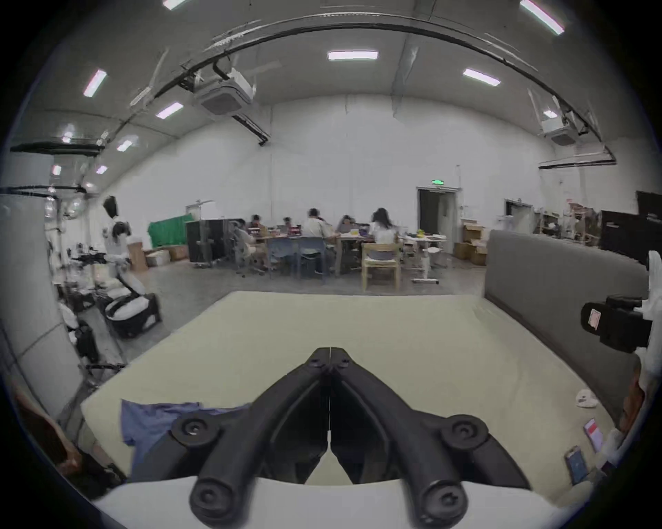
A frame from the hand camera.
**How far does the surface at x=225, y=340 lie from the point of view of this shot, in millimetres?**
830

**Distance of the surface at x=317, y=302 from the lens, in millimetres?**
1304

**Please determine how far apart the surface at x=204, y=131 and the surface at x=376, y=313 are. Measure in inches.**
352.5

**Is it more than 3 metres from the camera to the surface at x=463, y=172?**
yes

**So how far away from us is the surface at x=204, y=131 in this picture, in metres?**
5.553

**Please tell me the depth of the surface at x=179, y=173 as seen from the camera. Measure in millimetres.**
6036

